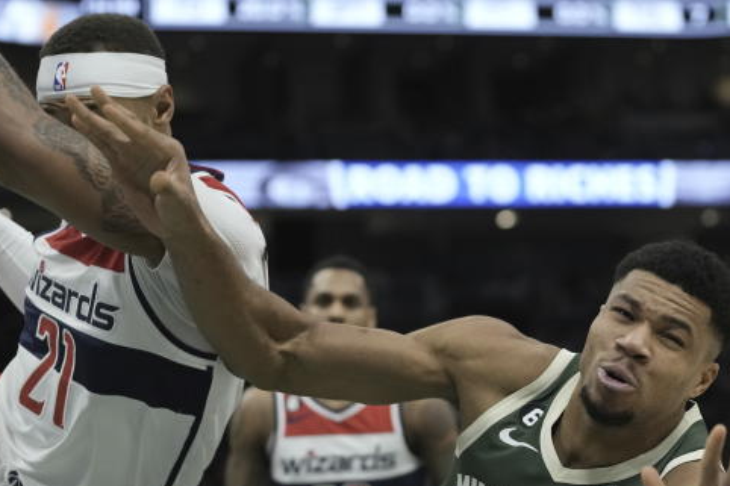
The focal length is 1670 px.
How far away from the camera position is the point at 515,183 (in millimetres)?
27571

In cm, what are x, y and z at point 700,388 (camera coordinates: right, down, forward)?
(86, 37, 423)

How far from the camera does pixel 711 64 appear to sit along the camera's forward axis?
33.6 meters

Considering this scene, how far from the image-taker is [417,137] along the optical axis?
2784cm

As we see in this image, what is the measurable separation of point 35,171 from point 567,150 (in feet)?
80.5

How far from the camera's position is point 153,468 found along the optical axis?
4163mm

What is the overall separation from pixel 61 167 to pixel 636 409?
1461 mm

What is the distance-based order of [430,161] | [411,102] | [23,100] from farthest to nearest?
1. [411,102]
2. [430,161]
3. [23,100]

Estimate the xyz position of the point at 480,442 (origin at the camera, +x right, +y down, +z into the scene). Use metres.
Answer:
(0.29, 0.50, 4.15)

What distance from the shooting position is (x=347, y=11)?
28.3m

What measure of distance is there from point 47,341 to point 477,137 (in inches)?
943

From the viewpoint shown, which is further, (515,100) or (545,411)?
(515,100)

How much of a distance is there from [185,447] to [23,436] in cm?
40

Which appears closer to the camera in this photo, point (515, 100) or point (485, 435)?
point (485, 435)

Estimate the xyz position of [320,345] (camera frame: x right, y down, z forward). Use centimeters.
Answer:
(-11, 25, 405)

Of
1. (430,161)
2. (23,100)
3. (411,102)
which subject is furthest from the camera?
(411,102)

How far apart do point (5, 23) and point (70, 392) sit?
76.4 feet

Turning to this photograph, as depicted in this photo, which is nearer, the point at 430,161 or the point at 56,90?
the point at 56,90

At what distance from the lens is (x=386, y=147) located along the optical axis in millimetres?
27396

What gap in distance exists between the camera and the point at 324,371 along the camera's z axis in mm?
4056

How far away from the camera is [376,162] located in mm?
27113

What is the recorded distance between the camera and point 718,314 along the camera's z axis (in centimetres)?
409

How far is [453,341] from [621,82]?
3009cm
